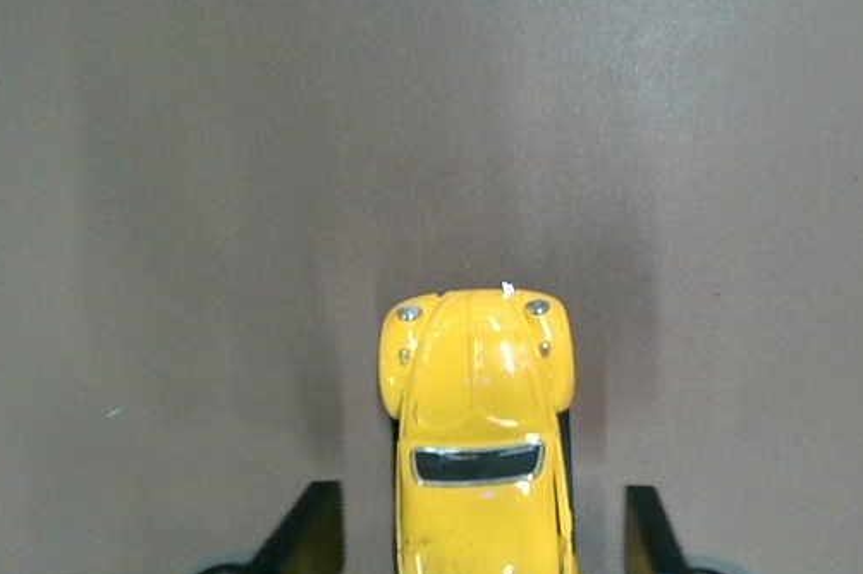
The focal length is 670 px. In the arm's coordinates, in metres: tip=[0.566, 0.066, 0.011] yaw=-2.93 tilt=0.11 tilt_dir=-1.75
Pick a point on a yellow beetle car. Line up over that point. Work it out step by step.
Yellow beetle car: pixel (483, 500)
Going straight down, the gripper lands at: (488, 512)
Gap right in the image ≈ -0.001 m
Gap up in the image ≈ 0.010 m
Image right, in the arm's axes = (cos(yaw), sin(yaw)) = (cos(-2.93), sin(-2.93)) = (-0.978, -0.210)
Image up, in the arm's axes = (-sin(yaw), cos(yaw)) = (0.210, -0.978)
Move = gap right · image right + gap up · image up = -0.001 · (-0.978, -0.210) + 0.010 · (0.210, -0.978) = (0.003, -0.010) m
Target = tip + move = (0.566, 0.066) + (0.003, -0.010) = (0.569, 0.056) m
Length of the move = √(0.003² + (-0.010)²) = 0.010 m
Lined up before the move (within 0.02 m)? 0.010 < 0.02, so yes
